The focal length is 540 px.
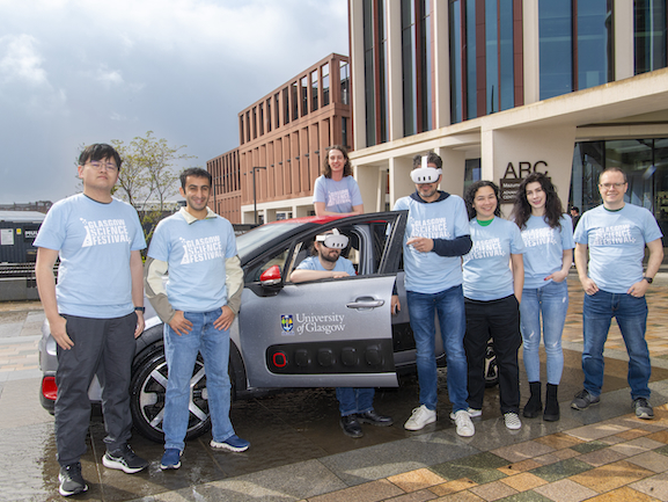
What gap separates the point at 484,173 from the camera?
1715cm

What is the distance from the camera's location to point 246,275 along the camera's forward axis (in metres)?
3.68

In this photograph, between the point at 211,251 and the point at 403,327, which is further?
the point at 403,327

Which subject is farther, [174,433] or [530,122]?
[530,122]

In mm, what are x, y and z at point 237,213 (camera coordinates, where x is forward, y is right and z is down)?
(74415, -13265, -5119)

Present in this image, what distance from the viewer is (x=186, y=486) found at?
117 inches

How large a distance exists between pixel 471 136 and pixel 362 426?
16216 millimetres

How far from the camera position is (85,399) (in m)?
3.01

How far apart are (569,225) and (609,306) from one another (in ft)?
2.25

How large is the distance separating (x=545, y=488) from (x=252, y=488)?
1563 mm

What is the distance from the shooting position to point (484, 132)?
56.1 ft

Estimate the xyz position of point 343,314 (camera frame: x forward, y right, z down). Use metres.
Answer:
(3.52, 0.06, 0.42)

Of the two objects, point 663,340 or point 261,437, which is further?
point 663,340

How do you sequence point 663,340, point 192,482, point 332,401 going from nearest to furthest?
point 192,482
point 332,401
point 663,340

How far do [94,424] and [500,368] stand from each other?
3.02 m

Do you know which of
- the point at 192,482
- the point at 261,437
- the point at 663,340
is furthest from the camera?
the point at 663,340

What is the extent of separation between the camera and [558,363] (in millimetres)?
3891

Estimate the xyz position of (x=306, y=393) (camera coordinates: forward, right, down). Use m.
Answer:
(4.73, -0.24, 1.26)

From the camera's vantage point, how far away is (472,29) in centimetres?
1906

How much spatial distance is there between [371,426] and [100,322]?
6.57ft

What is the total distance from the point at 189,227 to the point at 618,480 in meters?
2.80

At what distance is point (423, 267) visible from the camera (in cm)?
366

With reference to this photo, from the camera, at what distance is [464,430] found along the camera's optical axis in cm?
359
